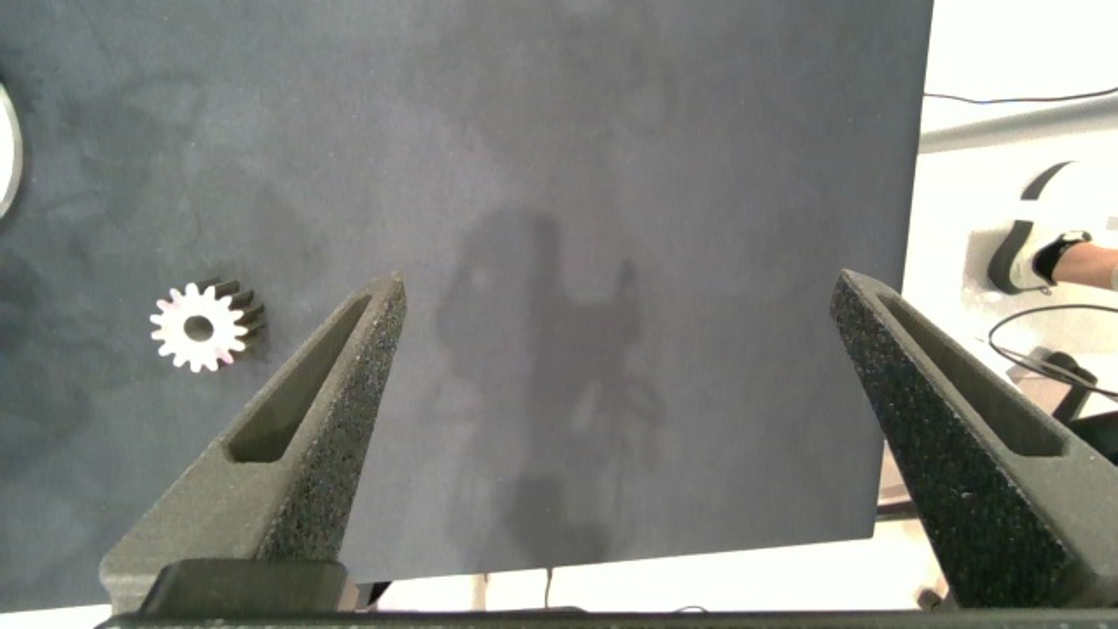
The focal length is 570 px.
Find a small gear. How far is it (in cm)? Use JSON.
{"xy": [212, 320], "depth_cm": 31.1}
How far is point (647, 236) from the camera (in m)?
0.365
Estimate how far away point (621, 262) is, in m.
0.367
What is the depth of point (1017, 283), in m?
1.169
